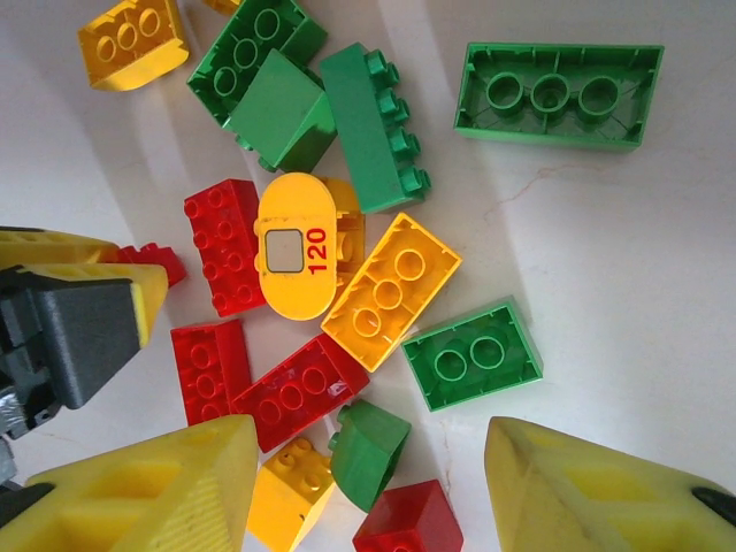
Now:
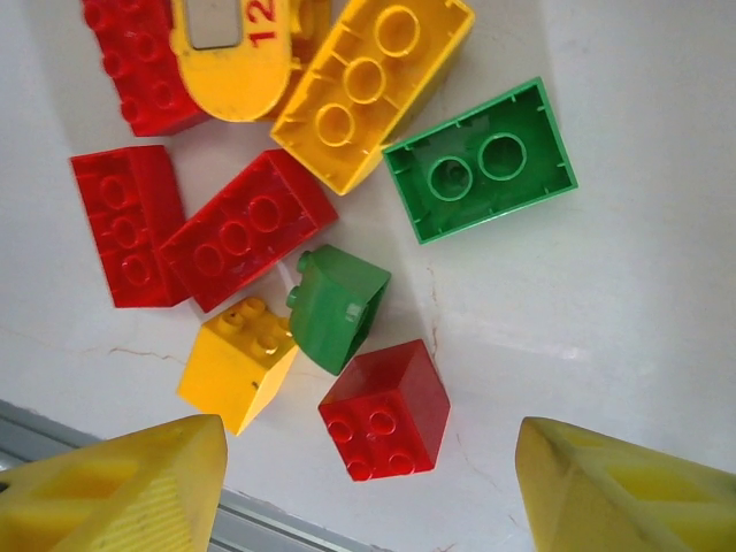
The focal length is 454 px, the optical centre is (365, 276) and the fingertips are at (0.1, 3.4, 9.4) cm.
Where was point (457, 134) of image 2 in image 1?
[454, 335]
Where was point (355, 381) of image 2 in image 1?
[383, 516]
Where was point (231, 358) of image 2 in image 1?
[284, 494]
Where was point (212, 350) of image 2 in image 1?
[269, 488]
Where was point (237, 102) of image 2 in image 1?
[298, 308]
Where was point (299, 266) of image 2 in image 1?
[339, 417]
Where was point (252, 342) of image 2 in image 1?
[301, 480]
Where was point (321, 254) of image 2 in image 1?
[356, 408]
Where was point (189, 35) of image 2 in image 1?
[267, 262]
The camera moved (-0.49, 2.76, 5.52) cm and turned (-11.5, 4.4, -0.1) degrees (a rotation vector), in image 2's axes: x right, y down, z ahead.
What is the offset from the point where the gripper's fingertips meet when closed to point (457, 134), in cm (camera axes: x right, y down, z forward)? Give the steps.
In image 1: (454, 335)
Lens distortion: small
Corrected for the turn = (454, 335) rotated by (11.5, -4.4, 0.1) degrees = (418, 243)
Shift in y = 243 - 134 = 109 px
Pixels from centre = 243 - 276 = -33 px
Depth = (focal length · move down - pixels from centre · move ahead) / shift = (454 · 2.76 - (-33) · 5.52) / 109 = (1253.04 - (-182.16)) / 109 = 1435.2 / 109 = 13.2 cm
Right of the camera = (x - centre x) · depth / focal length = (457 - 365) · 13.2 / 454 = 2.7 cm
Down from the camera = (y - centre y) · depth / focal length = (134 - 276) · 13.2 / 454 = -4.1 cm
Offset = (right, down, depth) - fingertips = (2.7, -4.1, 13.2) - (0.1, 3.4, 9.4) = (2.6, -7.5, 3.8) cm
Between the fingers? no
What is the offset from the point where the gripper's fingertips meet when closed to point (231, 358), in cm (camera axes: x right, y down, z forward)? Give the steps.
In image 1: (284, 494)
Lens distortion: small
Corrected for the turn = (284, 494) rotated by (11.5, -4.4, 0.1) degrees = (254, 393)
Shift in y = 393 - 358 = 35 px
Pixels from centre = 393 - 276 = 117 px
Depth = (focal length · move down - pixels from centre · move ahead) / shift = (454 · 2.76 - 117 · 5.52) / 35 = (1253.04 - 645.84) / 35 = 607.2 / 35 = 17.3 cm
Right of the camera = (x - centre x) · depth / focal length = (231 - 365) · 17.3 / 454 = -5.1 cm
Down from the camera = (y - centre y) · depth / focal length = (358 - 276) · 17.3 / 454 = 3.1 cm
Offset = (right, down, depth) - fingertips = (-5.1, 3.1, 17.3) - (0.1, 3.4, 9.4) = (-5.2, -0.3, 7.9) cm
Between the fingers? no
